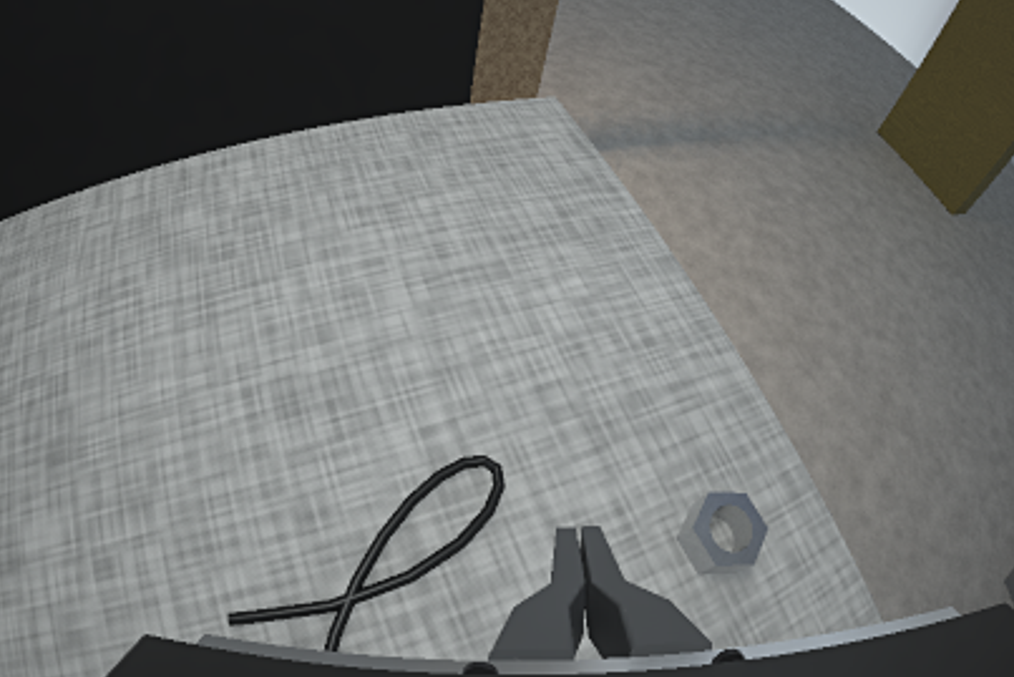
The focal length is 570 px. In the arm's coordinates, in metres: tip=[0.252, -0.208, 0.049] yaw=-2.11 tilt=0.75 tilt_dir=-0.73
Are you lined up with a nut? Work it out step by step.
Nut: pixel (738, 524)
Where the gripper would land if lowered vertically: (509, 611)
Gap right in the picture ≈ 0.101 m
Gap up in the picture ≈ 0.035 m
Picture right, in the arm's axes = (cos(yaw), sin(yaw)) = (cos(-2.11), sin(-2.11)) = (-0.513, -0.858)
Picture up, in the arm's axes = (-sin(yaw), cos(yaw)) = (0.858, -0.513)
Move = gap right × picture right + gap up × picture up = 0.101 × (-0.513, -0.858) + 0.035 × (0.858, -0.513) = (-0.022, -0.105) m
New position = tip + move = (0.252, -0.208) + (-0.022, -0.105) = (0.230, -0.313) m
Distance to move = √((-0.022)² + (-0.105)²) = 0.107 m
Lined up (within 0.02 m)? 0.107 ≥ 0.02, so no
